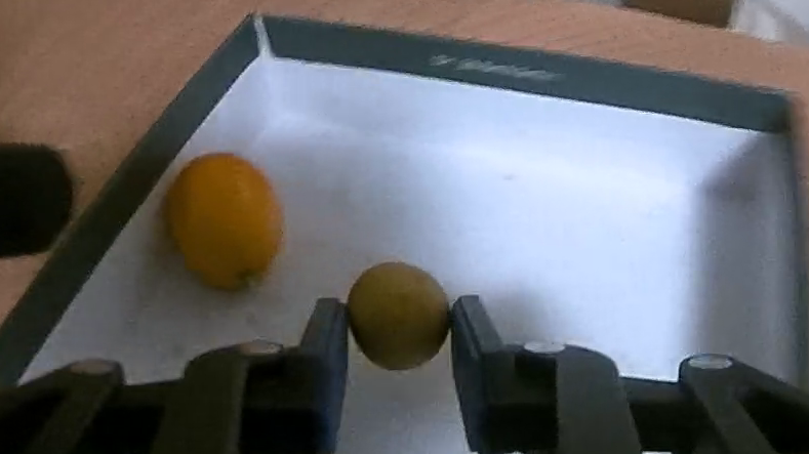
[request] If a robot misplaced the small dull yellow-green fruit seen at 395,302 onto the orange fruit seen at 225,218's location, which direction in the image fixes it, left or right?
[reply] right
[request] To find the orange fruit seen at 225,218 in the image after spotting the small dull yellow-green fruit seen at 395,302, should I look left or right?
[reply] left
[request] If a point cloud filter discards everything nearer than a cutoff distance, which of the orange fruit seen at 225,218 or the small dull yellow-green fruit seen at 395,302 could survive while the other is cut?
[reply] the orange fruit
